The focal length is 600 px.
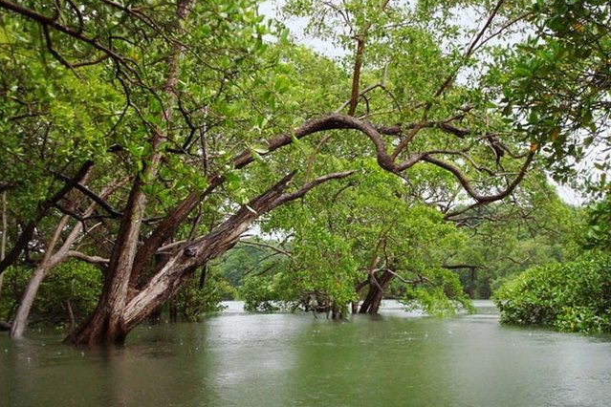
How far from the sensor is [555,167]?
14.3 feet

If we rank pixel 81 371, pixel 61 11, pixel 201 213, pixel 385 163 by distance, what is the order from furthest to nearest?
1. pixel 201 213
2. pixel 385 163
3. pixel 81 371
4. pixel 61 11

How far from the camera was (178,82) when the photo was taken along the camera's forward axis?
3941mm

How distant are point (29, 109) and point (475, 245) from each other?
23.4 m

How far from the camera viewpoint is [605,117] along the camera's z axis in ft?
12.6

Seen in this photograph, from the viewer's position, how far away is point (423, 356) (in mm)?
8752

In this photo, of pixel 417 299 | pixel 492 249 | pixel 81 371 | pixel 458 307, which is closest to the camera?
pixel 81 371

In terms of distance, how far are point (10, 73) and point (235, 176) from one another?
11.1 ft

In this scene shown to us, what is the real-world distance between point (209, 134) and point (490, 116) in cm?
527

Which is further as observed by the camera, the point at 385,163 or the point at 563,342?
the point at 563,342

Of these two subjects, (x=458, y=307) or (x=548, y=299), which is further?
(x=458, y=307)

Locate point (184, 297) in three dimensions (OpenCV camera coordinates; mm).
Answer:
(-4006, 3106, 19779)

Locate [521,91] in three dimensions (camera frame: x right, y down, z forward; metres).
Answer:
(1.30, -0.68, 3.61)

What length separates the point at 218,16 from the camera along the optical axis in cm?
317

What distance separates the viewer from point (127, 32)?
13.3 feet

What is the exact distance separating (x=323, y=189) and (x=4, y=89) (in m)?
10.8

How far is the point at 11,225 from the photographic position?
1627 cm

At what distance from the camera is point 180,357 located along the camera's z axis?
8.69 m

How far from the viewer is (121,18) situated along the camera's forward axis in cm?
343

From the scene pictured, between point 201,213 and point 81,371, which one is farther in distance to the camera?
point 201,213

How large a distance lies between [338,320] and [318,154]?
763 centimetres

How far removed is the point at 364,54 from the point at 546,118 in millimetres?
6612

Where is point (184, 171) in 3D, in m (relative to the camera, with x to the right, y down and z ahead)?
(-0.76, -0.20, 3.74)
